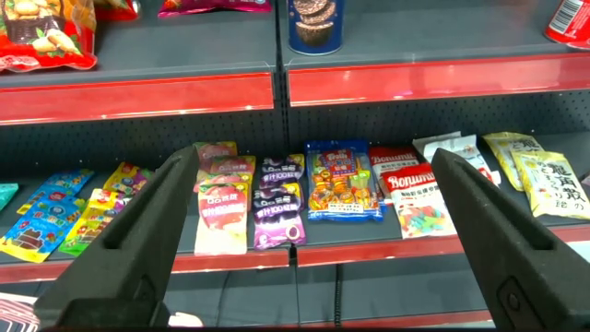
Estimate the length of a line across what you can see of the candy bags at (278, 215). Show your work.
Physical size ~ 10.1 cm
Opposite edges: (254, 218), (298, 214)
Size in the image = sqrt((298 - 254)**2 + (218 - 214)**2) = 44 px
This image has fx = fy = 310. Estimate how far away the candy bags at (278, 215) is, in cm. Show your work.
Depth = focal length * physical size / size in the image = 310 * 10.1 / 44 = 71.2 cm
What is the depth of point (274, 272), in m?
1.055
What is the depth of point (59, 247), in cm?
72.7
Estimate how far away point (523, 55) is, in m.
0.366
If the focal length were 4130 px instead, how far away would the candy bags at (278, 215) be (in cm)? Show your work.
Depth = focal length * physical size / size in the image = 4130 * 10.1 / 44 = 948.0 cm
